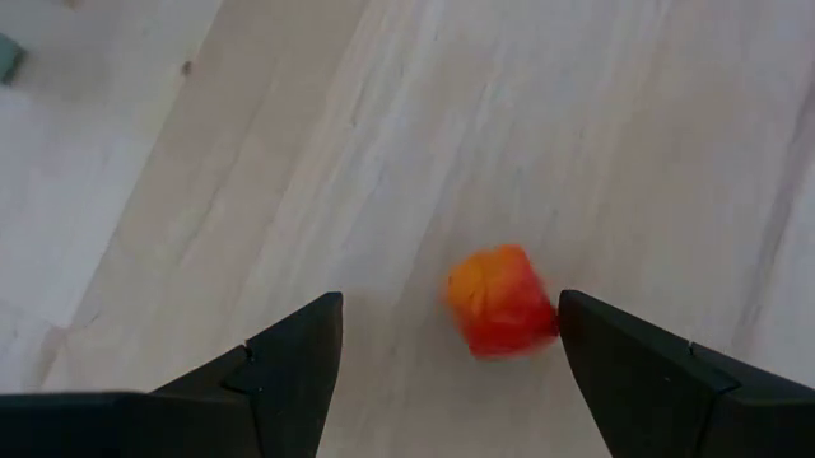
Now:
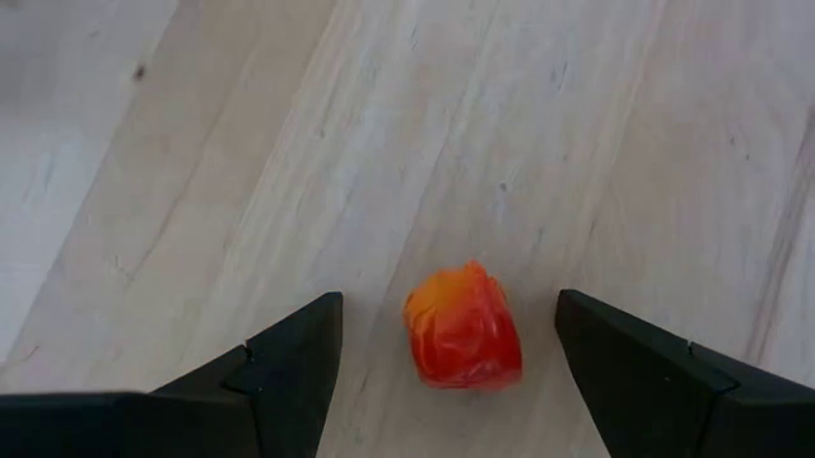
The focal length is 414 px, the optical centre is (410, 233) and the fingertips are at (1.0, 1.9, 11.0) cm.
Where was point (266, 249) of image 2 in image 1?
[302, 231]
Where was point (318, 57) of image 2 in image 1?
[350, 54]
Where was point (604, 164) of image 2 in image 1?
[609, 155]
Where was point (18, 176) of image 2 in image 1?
[75, 166]
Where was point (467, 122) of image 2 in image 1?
[486, 115]
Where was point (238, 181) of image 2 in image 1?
[277, 167]
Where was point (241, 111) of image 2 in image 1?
[279, 103]
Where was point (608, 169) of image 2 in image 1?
[613, 159]
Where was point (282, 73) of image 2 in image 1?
[316, 68]
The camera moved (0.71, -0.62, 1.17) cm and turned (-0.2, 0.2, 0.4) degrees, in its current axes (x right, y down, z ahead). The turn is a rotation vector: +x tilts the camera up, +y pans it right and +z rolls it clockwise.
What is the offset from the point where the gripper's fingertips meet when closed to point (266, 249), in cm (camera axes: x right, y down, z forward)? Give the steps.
Match in image 1: (302, 231)
Lens distortion: small
Without the rotation = (302, 231) rotated by (0.2, -0.2, -0.4) degrees = (300, 230)
Disparity in x = 300 - 266 = 34 px
Pixels from centre = 300 - 410 = -110 px
Depth = (focal length * move right - pixels from centre * move ahead) / disparity = (414 * 0.71 - (-110) * 1.17) / 34 = (293.94 - (-128.7)) / 34 = 422.64 / 34 = 12.4 cm
Right of the camera = (x - centre x) * depth / focal length = (266 - 410) * 12.4 / 414 = -4.3 cm
Down from the camera = (y - centre y) * depth / focal length = (249 - 233) * 12.4 / 414 = 0.5 cm
From the fingertips = (right, down, depth) - fingertips = (-4.3, 0.5, 12.4) - (1.0, 1.9, 11.0) = (-5.3, -1.4, 1.4) cm
Is that point where the fingertips would close? no
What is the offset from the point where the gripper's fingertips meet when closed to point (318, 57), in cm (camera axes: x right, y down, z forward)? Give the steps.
Match in image 1: (350, 54)
Lens distortion: small
Without the rotation = (350, 54) rotated by (0.2, -0.2, -0.4) degrees = (347, 53)
Disparity in x = 347 - 318 = 29 px
Pixels from centre = 347 - 410 = -63 px
Depth = (focal length * move right - pixels from centre * move ahead) / disparity = (414 * 0.71 - (-63) * 1.17) / 29 = (293.94 - (-73.71)) / 29 = 367.65 / 29 = 12.7 cm
Right of the camera = (x - centre x) * depth / focal length = (318 - 410) * 12.7 / 414 = -2.8 cm
Down from the camera = (y - centre y) * depth / focal length = (57 - 233) * 12.7 / 414 = -5.4 cm
From the fingertips = (right, down, depth) - fingertips = (-2.8, -5.4, 12.7) - (1.0, 1.9, 11.0) = (-3.8, -7.3, 1.7) cm
Is that point where the fingertips would close? no
